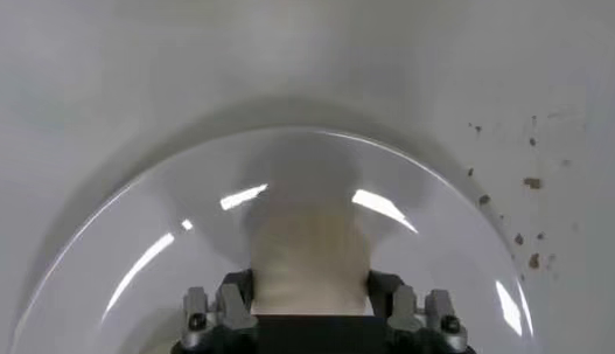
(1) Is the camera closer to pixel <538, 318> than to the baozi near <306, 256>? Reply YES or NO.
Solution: NO
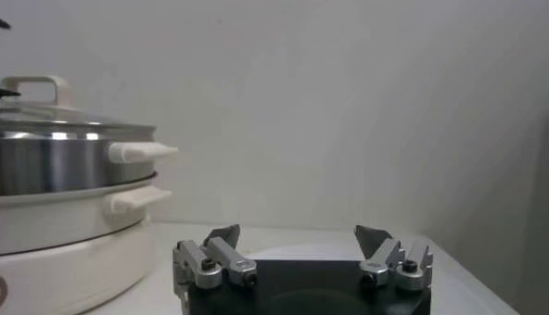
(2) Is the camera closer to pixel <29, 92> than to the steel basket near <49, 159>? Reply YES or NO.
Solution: NO
